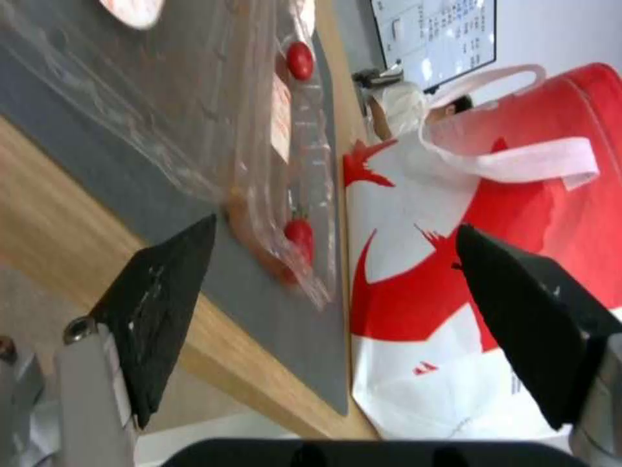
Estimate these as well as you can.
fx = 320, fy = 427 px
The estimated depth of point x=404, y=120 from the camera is 1964 mm.
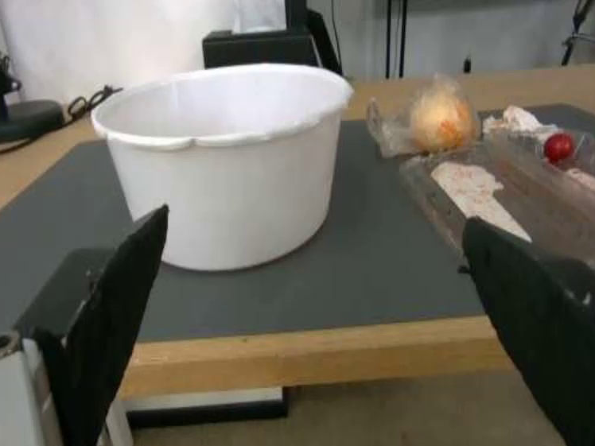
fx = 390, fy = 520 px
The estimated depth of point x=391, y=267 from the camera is 318 mm.
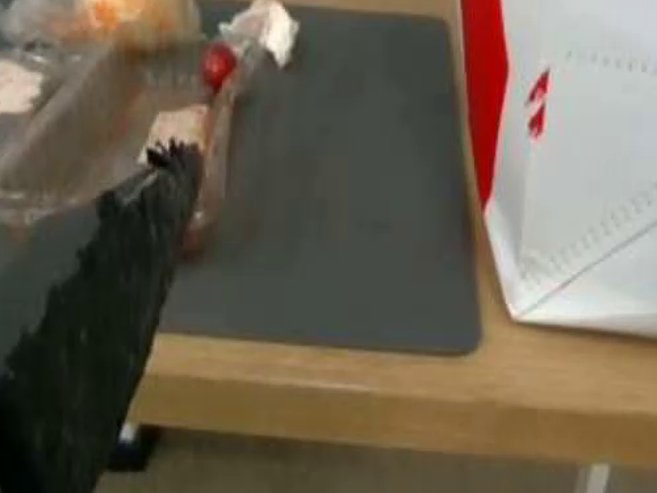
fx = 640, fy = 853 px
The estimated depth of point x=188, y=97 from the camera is 446 mm.
